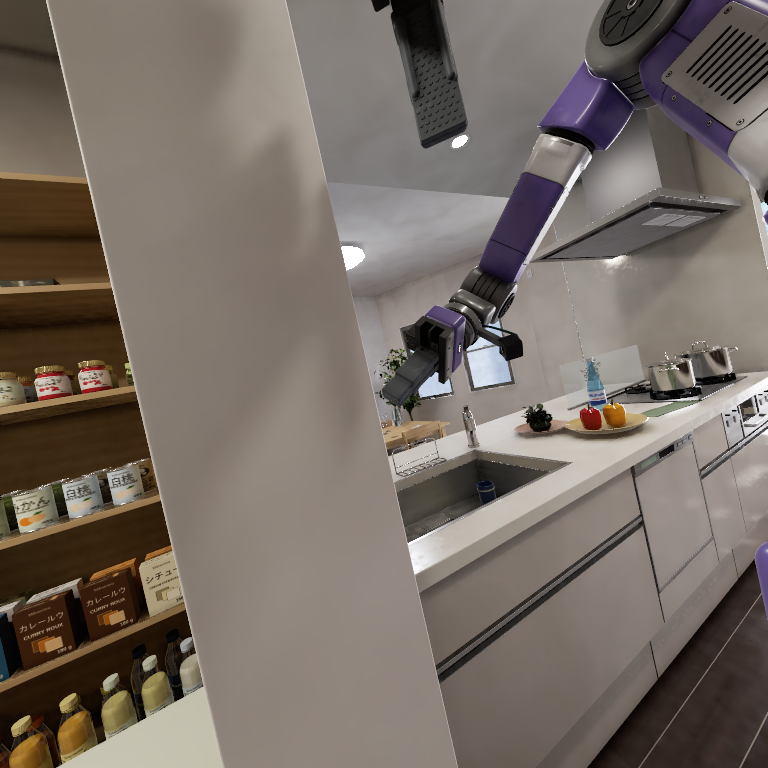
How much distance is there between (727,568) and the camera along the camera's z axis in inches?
56.00

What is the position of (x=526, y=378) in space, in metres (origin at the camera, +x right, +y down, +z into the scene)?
(1.893, -0.073, 4.241)

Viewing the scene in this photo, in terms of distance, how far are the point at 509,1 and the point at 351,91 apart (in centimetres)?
59.8

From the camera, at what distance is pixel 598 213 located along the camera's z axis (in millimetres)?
1941

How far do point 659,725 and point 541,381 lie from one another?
3537 millimetres

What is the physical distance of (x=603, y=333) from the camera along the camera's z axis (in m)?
2.459

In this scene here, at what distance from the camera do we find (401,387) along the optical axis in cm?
39.8

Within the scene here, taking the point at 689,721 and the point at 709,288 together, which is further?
the point at 709,288

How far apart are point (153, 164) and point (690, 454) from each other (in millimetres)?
1751

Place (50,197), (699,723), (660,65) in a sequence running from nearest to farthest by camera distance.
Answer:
(660,65)
(50,197)
(699,723)

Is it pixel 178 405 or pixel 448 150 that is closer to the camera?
pixel 178 405

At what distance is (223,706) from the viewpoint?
165 millimetres

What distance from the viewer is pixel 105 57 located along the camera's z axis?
0.553 ft

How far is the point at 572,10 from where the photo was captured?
1.149 m

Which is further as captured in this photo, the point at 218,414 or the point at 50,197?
the point at 50,197

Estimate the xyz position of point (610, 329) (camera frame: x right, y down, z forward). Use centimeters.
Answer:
(171.0, -41.2, 241.1)

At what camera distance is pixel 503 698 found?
0.755 meters

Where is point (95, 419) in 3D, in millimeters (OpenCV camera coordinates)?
(-987, 121, 1092)

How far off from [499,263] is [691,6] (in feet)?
0.831

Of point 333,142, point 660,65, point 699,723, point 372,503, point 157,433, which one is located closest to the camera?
point 157,433

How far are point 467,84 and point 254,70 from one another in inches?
64.42

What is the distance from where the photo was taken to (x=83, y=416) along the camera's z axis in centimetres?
107.9

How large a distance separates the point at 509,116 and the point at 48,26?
1.832m
